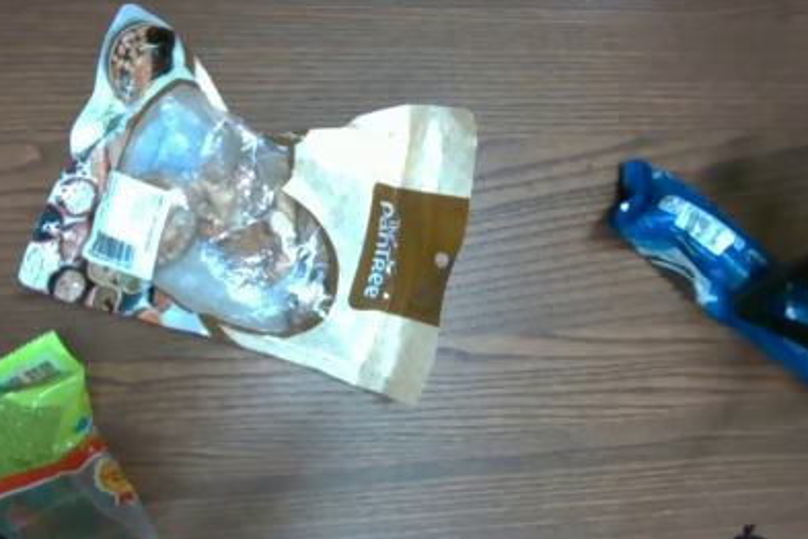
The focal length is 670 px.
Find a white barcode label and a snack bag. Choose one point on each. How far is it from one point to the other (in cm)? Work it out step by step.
White barcode label: at (124, 229), depth ≈ 34.2 cm
Snack bag: at (270, 243), depth ≈ 35.6 cm
Difference across the image ≈ 7.3 cm
Depth difference = 35.6 - 34.2 = 1.4 cm
Distance = sqrt(difference across the image^2 + depth difference^2) = sqrt(7.3^2 + 1.4^2) = 7.4 cm
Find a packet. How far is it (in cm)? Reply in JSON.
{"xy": [669, 221], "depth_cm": 39.0}
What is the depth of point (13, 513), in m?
0.30
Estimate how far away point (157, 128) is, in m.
0.34
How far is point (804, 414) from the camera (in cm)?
43.0
